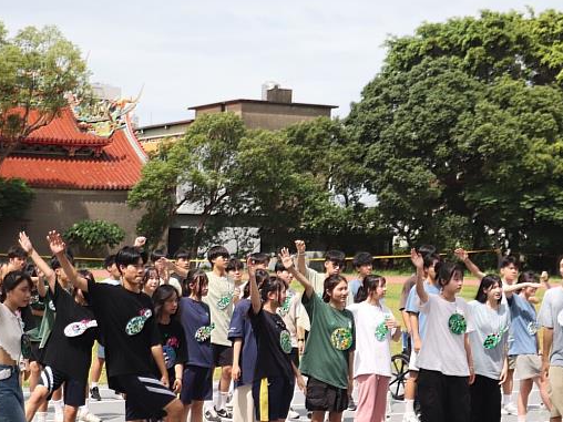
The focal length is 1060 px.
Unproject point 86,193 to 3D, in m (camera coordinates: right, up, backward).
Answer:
(-8.29, 0.76, -45.32)

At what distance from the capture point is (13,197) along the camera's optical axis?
42971 millimetres

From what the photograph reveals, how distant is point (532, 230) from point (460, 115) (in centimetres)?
633

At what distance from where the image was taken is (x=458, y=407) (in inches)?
386

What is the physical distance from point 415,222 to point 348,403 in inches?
1374

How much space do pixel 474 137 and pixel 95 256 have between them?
1617cm

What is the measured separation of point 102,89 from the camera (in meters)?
51.5

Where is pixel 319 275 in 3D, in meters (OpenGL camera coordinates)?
(0.49, -0.83, -13.73)

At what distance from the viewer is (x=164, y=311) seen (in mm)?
9686

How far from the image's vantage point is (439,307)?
983cm

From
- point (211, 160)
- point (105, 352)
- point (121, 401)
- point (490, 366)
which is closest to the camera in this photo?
point (105, 352)

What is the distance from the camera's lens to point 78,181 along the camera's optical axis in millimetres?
45391

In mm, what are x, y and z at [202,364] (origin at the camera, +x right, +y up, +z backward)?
(-765, -1487, -10237)

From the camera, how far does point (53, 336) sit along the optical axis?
32.8 feet

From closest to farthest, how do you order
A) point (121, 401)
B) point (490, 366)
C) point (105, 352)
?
point (105, 352) → point (490, 366) → point (121, 401)

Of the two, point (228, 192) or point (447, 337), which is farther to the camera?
point (228, 192)

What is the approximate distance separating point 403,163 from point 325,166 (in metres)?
3.89

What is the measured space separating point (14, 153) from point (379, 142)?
50.8 ft

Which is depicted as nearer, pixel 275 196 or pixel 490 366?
pixel 490 366

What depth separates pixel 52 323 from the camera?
10348 millimetres

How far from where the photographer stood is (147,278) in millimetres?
10690

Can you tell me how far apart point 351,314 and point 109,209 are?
119 ft

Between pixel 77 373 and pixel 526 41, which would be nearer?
pixel 77 373
